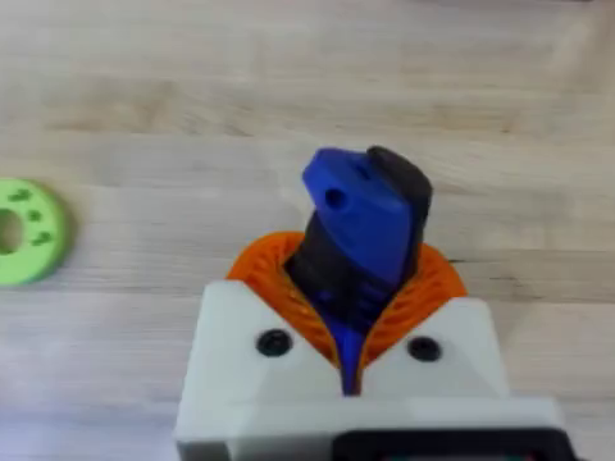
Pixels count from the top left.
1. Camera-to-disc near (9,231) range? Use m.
0.412
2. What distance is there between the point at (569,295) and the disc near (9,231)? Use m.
0.482
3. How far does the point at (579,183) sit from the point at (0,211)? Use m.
0.497
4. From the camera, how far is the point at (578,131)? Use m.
0.409
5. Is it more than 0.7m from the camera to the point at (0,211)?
No
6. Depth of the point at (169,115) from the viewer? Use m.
0.422
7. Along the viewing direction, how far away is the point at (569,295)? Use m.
0.396
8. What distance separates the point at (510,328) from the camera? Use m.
0.396
